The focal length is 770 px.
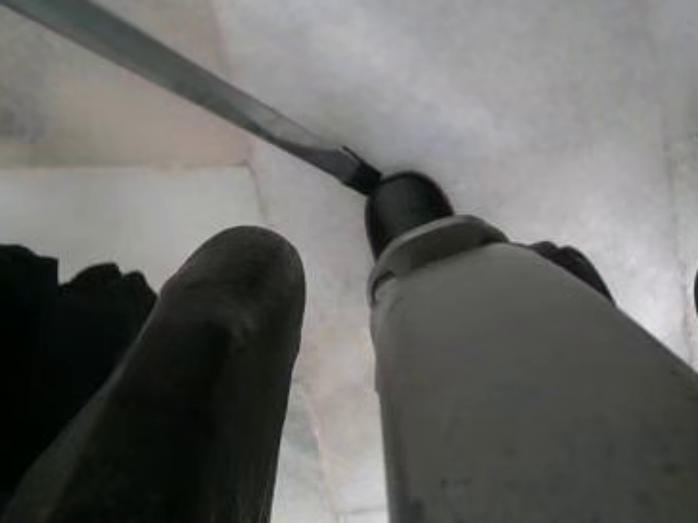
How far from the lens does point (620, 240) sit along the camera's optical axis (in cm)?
58.8

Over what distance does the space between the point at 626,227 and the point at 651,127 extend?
0.263 ft

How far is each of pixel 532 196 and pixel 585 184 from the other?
4.3cm

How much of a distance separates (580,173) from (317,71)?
214mm

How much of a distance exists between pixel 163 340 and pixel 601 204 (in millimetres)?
555

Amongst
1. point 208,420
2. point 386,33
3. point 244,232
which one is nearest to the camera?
point 208,420

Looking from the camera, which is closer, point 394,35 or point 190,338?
point 190,338

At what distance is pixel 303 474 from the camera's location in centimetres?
62.4

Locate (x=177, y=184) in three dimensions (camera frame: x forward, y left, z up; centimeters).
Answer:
(58.2, 12.4, 5.7)

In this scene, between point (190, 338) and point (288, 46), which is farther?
point (288, 46)

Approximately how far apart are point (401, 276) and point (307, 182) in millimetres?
340

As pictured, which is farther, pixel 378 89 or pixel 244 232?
pixel 378 89

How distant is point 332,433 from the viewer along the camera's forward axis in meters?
0.618

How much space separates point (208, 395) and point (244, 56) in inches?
20.76

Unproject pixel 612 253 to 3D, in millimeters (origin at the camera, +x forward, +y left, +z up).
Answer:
(591, -210, 6)

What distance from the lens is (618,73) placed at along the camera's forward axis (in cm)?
56.1

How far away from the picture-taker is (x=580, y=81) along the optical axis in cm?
56.3

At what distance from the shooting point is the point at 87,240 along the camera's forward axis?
23.30 inches

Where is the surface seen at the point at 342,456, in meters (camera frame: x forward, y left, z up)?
(0.622, 0.004, -0.156)

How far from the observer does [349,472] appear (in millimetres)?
624

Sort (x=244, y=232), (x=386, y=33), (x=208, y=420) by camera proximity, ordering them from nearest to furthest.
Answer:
(x=208, y=420) → (x=244, y=232) → (x=386, y=33)

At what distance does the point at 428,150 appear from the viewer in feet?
1.891

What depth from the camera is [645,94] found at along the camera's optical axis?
1.851 ft
